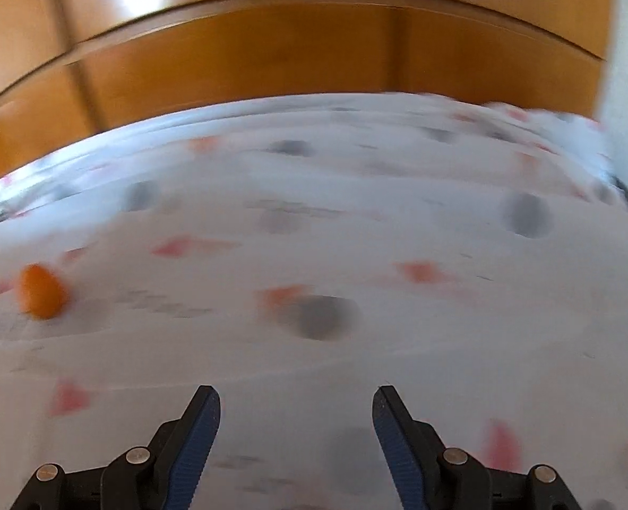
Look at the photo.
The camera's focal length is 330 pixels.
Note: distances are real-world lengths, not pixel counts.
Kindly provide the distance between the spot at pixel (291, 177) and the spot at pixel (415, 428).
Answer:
212 mm
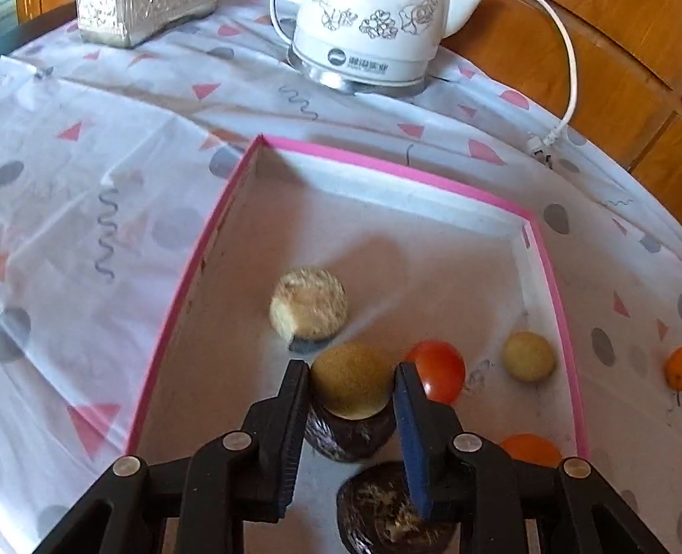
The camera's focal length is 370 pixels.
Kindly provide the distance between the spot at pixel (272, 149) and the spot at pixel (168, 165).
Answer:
70 mm
